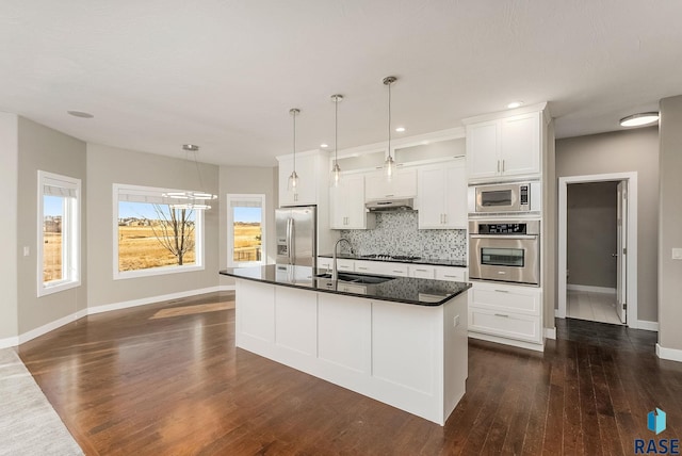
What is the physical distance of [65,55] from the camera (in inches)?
102

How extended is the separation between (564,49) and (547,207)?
1.94 metres

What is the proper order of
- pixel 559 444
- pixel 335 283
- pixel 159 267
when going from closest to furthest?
1. pixel 559 444
2. pixel 335 283
3. pixel 159 267

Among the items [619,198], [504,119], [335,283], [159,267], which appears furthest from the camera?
[159,267]

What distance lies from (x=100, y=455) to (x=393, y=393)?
6.51 feet

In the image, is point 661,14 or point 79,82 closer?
point 661,14

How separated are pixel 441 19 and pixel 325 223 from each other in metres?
3.94

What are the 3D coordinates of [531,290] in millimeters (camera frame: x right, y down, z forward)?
(2168, 710, 3691)

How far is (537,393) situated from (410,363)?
122 cm

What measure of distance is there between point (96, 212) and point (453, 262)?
5750 millimetres

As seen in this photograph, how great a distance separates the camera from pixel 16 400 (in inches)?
105

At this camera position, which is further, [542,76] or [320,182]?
[320,182]

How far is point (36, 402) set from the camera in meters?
2.63

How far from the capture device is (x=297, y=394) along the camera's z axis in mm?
2752

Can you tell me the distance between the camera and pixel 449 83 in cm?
311

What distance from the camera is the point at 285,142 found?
17.1ft

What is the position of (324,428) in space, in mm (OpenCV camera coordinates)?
(-116, 1415, 2281)

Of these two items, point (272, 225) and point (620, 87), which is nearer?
point (620, 87)

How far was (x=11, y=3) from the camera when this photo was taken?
199 cm

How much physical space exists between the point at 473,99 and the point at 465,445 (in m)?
3.19

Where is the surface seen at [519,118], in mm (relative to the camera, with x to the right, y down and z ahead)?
(2063, -1262, 3744)

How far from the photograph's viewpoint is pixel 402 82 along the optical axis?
3.07 m

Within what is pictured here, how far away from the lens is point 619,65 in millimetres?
2756
